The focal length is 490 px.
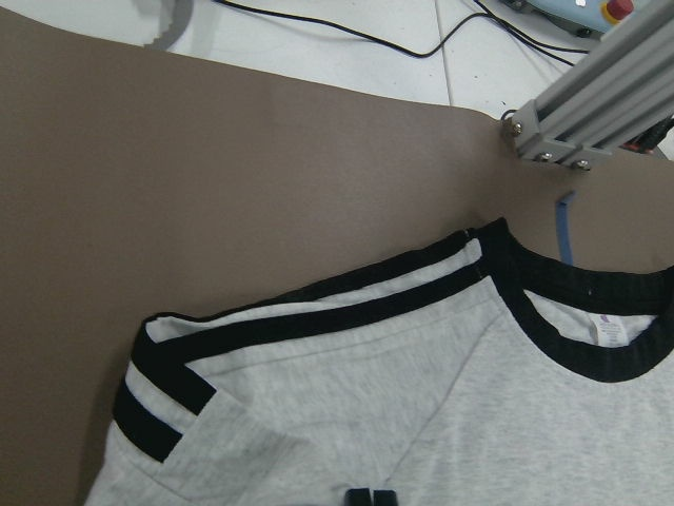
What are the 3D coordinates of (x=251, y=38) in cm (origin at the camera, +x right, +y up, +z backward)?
(-7.5, 18.9, -42.5)

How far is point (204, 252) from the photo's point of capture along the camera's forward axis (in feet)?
0.749

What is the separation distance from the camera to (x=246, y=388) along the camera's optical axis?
20.8cm

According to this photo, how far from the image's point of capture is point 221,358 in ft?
0.690

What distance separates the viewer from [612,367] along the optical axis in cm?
28.8

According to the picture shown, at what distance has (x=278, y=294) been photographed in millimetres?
233

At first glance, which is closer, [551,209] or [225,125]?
[225,125]

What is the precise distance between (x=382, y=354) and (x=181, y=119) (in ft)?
0.513

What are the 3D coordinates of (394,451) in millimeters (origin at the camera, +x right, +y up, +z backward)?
(26, -89, -223)

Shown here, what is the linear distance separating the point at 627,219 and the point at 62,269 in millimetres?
352

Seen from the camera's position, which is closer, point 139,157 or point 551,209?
point 139,157

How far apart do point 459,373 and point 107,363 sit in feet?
0.542

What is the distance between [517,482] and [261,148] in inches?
8.39

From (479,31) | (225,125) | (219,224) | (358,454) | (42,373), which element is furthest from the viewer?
(479,31)

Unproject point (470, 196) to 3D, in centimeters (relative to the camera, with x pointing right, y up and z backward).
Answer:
(8.1, 3.6, -30.1)

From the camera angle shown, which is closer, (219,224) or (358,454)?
(358,454)

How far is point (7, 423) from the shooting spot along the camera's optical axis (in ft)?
0.582

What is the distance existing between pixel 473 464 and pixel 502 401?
37mm

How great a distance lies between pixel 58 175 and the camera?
218 millimetres

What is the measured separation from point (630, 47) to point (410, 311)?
0.576 feet

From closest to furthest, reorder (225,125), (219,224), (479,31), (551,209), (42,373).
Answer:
(42,373) < (219,224) < (225,125) < (551,209) < (479,31)

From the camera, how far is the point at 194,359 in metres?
0.206

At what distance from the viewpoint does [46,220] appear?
0.686 ft
